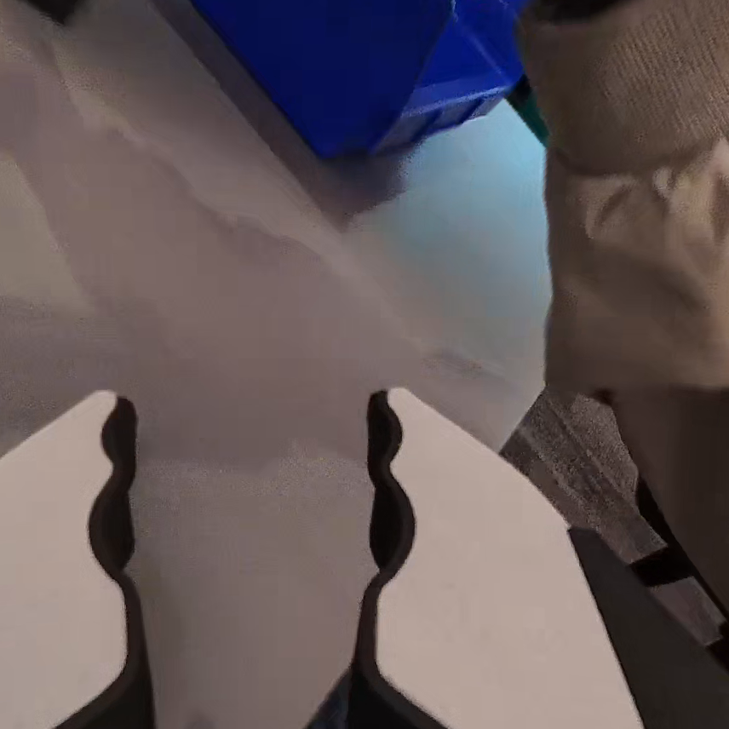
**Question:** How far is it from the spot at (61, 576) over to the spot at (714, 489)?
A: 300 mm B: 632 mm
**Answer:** A

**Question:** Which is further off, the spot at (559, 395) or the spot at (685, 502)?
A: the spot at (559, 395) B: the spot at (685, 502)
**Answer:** A

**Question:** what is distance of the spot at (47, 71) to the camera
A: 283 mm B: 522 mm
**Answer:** A

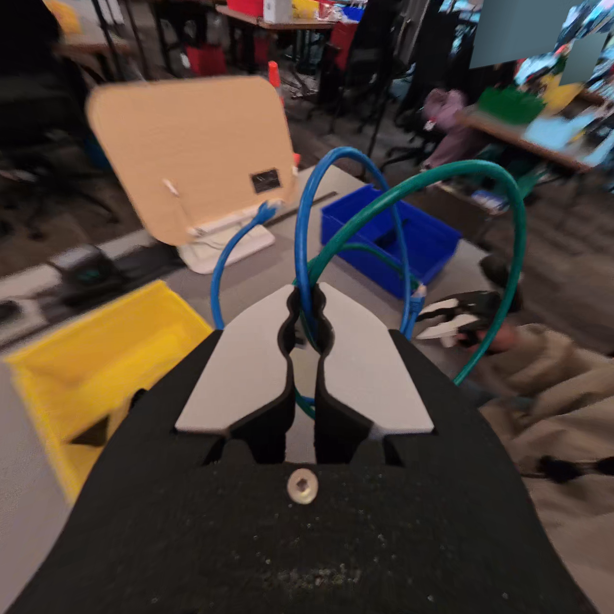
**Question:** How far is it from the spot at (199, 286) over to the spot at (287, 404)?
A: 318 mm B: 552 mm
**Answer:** B

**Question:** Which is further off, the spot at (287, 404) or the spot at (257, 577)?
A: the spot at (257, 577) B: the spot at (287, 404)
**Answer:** B

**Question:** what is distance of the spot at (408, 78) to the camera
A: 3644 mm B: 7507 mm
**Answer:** A

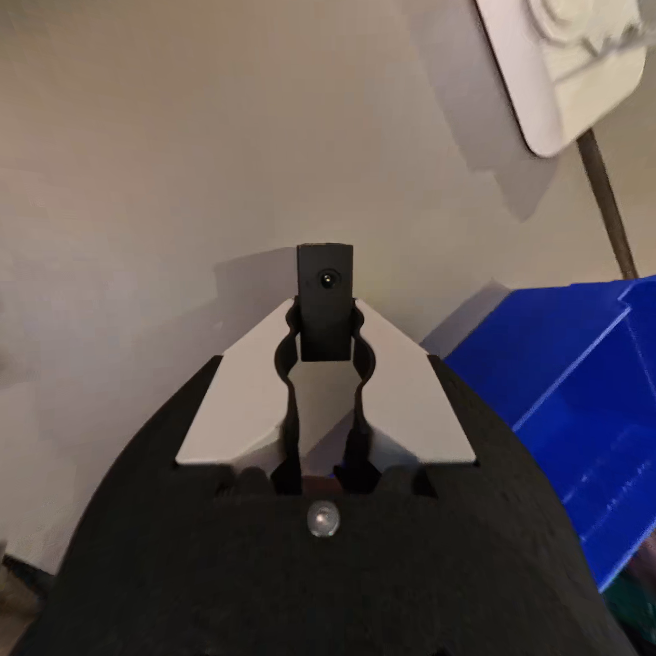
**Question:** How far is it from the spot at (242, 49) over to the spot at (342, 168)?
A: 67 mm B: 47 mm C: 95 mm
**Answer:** C

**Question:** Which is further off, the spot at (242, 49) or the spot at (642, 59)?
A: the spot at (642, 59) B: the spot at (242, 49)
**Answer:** A

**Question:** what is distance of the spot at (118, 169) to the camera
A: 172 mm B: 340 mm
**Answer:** A

